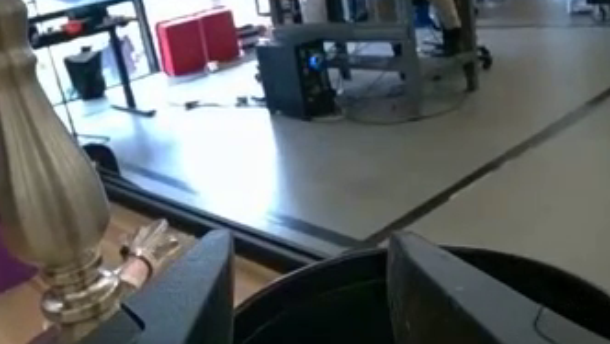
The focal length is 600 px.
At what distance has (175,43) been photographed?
4.965 metres

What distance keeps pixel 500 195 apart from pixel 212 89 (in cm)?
295.5

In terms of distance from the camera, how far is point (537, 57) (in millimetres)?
4208

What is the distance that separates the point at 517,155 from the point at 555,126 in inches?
15.49

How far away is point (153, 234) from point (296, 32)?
3.359 metres

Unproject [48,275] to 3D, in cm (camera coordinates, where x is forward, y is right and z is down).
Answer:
(32.6, -14.3, 5.7)

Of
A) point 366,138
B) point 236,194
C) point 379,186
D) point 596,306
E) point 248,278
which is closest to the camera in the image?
point 596,306

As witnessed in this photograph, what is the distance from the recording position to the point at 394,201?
8.502 feet

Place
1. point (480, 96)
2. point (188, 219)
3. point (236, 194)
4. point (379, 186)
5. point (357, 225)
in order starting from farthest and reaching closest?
point (480, 96)
point (236, 194)
point (379, 186)
point (357, 225)
point (188, 219)

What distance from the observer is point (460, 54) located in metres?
3.946

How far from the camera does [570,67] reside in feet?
12.748

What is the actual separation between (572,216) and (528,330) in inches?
92.33

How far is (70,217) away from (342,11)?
12.412 feet

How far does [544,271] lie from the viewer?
0.231m

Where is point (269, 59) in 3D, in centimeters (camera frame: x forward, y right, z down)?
(393.2, -24.4, -73.9)

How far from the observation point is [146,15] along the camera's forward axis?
4.755 metres

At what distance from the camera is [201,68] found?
5.183 metres

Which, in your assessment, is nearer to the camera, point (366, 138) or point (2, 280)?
point (2, 280)

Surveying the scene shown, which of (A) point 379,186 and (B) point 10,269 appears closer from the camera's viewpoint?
(B) point 10,269

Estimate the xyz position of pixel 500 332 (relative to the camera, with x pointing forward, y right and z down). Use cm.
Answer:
(7.0, 2.2, 1.8)

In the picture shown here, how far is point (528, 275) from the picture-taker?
23.5cm

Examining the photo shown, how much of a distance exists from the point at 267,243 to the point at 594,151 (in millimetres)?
2513

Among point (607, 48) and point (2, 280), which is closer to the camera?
point (2, 280)
